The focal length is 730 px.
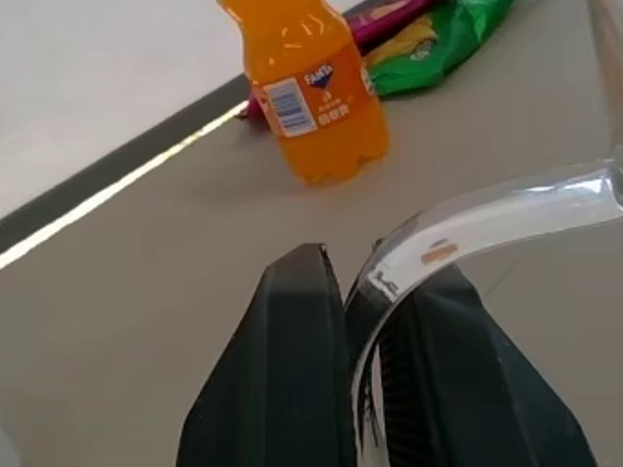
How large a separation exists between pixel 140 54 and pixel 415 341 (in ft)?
2.303

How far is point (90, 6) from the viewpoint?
0.683 metres

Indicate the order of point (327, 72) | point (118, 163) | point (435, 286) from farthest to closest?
point (118, 163), point (327, 72), point (435, 286)

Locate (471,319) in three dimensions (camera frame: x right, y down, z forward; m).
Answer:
(0.016, 0.009, 0.075)

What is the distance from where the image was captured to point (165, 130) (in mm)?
742

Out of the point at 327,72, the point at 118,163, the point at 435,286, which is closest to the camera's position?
the point at 435,286

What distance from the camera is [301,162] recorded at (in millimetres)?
407

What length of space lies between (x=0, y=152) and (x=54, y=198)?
64 millimetres

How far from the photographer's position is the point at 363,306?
0.260ft

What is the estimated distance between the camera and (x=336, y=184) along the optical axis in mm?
397

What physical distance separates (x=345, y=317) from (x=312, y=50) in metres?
0.316

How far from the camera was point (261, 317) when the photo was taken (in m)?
0.074

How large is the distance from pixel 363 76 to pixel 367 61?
127 mm

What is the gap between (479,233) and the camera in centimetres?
8.2

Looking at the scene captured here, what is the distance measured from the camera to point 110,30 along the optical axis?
701 mm

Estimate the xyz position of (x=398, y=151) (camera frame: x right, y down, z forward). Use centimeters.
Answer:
(4.8, -4.6, 40.5)

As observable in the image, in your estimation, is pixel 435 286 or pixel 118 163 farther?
pixel 118 163

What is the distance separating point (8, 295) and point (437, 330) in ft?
1.407

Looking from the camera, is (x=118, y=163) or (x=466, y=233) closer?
(x=466, y=233)

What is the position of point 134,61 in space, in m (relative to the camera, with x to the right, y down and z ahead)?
(-0.179, -0.175, 0.719)

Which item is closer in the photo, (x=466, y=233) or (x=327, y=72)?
(x=466, y=233)

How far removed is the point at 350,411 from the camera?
0.067m
